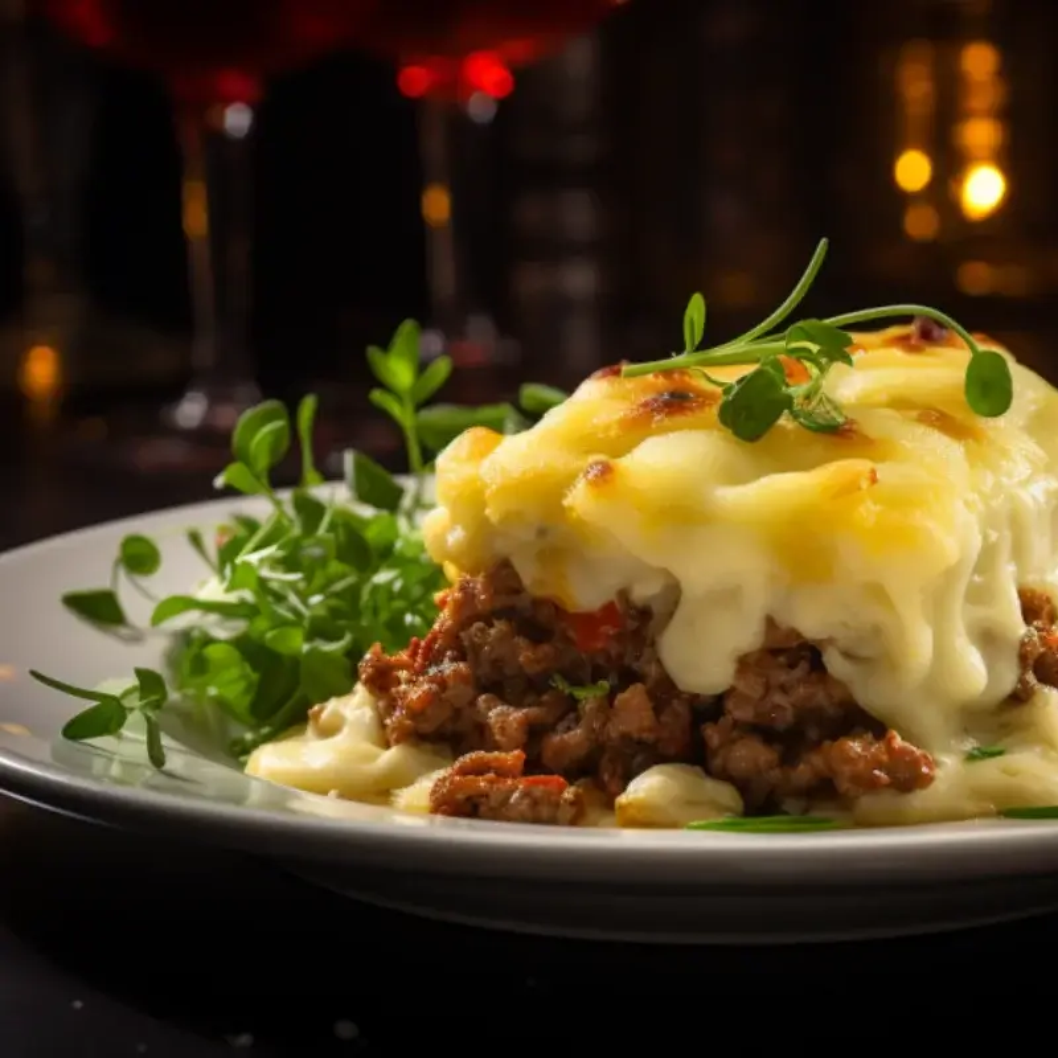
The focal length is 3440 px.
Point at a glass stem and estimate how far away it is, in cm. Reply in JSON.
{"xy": [217, 253], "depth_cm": 85.6}
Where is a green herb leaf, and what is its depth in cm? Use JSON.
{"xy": [819, 355], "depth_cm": 49.9}
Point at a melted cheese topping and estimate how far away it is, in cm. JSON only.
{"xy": [827, 573], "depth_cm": 46.6}
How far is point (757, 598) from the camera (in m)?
0.469
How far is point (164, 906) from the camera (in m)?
0.472
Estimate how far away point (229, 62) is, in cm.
83.1
